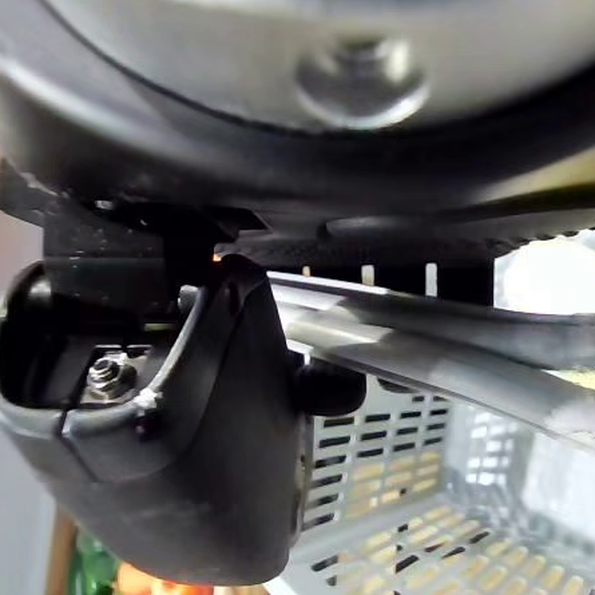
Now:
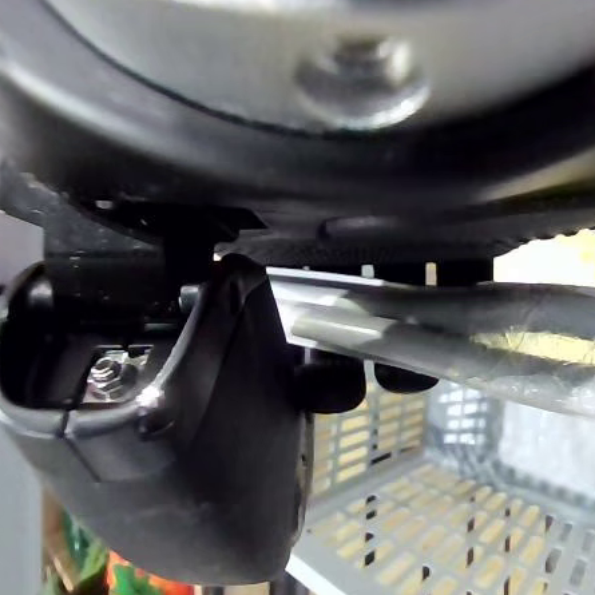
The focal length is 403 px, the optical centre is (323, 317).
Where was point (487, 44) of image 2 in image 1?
on the gripper
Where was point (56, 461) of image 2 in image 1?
on the gripper
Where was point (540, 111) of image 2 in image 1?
on the gripper
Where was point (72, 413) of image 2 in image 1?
on the gripper
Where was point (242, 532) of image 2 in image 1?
on the gripper
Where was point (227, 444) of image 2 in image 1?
on the gripper
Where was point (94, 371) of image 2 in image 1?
on the gripper
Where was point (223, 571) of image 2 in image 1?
on the gripper
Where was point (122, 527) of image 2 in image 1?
on the gripper
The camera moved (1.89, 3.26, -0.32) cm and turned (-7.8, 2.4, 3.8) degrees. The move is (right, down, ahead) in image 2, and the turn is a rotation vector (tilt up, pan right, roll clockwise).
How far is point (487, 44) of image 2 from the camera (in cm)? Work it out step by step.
Same point in image 1: it moves with the camera, so can't triangulate
Depth by eye ≈ 3.8 cm
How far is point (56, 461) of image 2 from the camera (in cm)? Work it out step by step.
Same point in image 1: it moves with the camera, so can't triangulate
Depth by eye ≈ 5.8 cm
